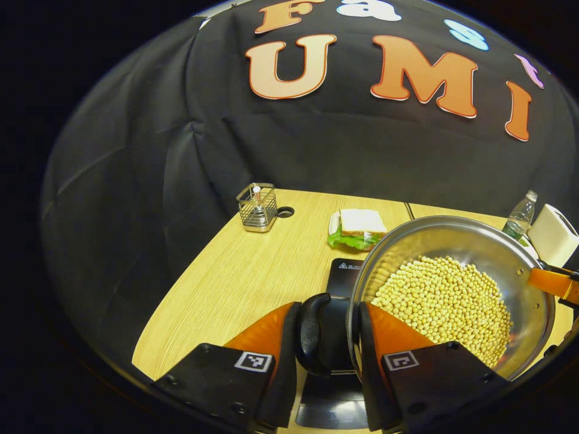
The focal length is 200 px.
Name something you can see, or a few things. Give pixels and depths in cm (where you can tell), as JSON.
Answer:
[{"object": "wire holder", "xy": [257, 207]}, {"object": "flat black induction cooktop", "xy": [344, 271], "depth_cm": 30.3}, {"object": "round stainless-steel pot", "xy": [463, 283], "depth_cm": 15.6}, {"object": "white plate", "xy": [334, 224], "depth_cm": 48.0}, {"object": "light wooden table", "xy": [240, 283], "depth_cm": 34.6}]

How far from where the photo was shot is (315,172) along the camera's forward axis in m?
0.721

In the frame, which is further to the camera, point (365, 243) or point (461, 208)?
point (461, 208)

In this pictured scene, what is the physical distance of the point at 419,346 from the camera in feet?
0.194

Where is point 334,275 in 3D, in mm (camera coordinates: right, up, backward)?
(71, -109, -298)

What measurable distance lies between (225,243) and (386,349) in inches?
17.30

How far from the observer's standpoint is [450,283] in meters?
0.165

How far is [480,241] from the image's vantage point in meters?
0.169

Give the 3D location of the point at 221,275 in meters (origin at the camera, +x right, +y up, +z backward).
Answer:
(-0.145, -0.133, -0.365)

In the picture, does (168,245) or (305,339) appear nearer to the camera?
(305,339)

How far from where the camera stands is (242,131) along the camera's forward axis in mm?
683

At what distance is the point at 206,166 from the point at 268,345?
31.47 inches

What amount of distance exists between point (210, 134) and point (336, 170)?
1.799 feet

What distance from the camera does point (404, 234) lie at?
184 millimetres

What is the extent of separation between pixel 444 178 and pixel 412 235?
59.1 cm

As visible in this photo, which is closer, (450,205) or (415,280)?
(415,280)

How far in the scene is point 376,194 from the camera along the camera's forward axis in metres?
0.692

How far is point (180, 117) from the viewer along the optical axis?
2.021 ft
